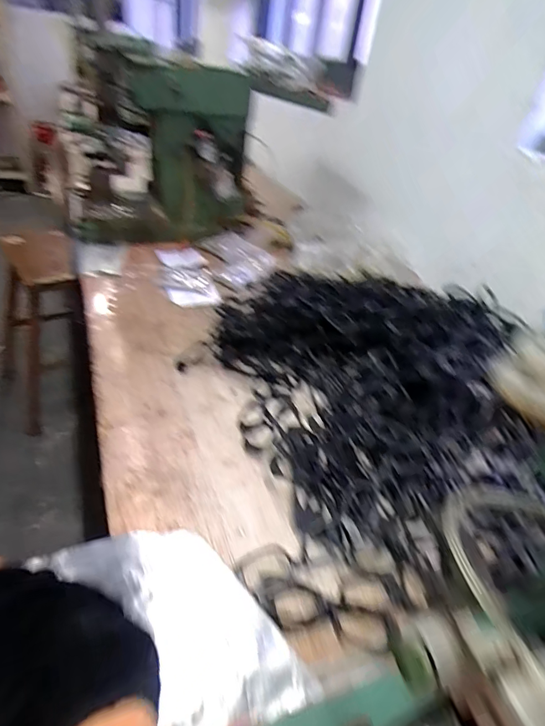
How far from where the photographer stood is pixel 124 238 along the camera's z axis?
3.804 feet

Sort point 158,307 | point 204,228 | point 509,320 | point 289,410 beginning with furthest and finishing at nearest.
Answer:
point 204,228 → point 158,307 → point 509,320 → point 289,410

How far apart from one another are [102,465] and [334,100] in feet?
4.103

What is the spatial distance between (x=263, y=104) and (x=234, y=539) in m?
1.028

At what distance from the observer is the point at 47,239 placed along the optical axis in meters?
1.496

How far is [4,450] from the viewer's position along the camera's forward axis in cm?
163.4

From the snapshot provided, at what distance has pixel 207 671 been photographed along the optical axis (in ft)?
1.273

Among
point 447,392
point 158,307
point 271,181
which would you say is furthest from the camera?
point 271,181

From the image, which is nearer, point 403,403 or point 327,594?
point 327,594

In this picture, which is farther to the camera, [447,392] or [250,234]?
[250,234]

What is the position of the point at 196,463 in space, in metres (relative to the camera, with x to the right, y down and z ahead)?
(-0.108, 0.143, 0.604)

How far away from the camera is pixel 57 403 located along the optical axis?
6.260 ft

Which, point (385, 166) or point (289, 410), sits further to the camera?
point (385, 166)

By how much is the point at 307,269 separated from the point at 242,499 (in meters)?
0.742

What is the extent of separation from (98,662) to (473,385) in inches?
21.64

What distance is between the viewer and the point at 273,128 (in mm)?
1214

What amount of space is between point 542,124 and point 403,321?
0.580 metres

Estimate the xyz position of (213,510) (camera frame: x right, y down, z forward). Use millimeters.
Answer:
(-75, 187, 541)

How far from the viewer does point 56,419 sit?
1.920 m

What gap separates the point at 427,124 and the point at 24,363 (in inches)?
71.64

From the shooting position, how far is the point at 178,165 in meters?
1.068

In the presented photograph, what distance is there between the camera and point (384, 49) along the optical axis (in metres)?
1.210

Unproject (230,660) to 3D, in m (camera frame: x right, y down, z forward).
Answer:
(-0.039, 0.275, 0.395)
